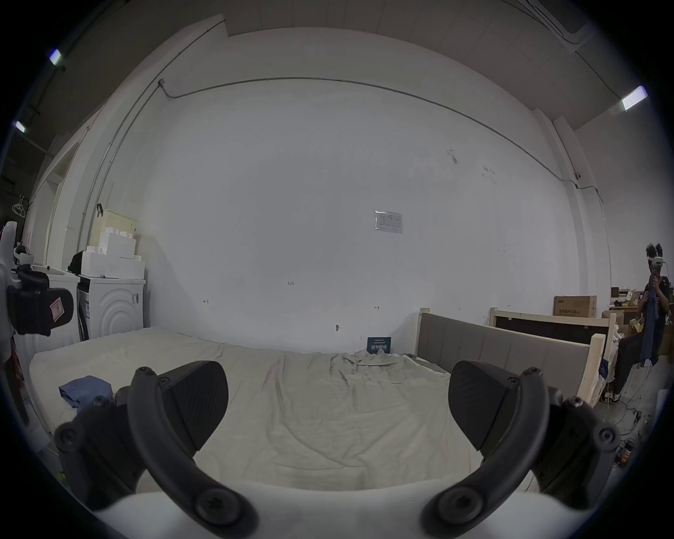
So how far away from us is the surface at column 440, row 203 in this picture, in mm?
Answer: 1510
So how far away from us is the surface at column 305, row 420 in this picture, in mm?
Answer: 519
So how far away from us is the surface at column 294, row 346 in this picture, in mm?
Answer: 1284
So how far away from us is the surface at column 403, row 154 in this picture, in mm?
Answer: 1518
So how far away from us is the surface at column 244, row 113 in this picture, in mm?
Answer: 1410
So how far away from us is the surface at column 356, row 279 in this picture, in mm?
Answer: 1377
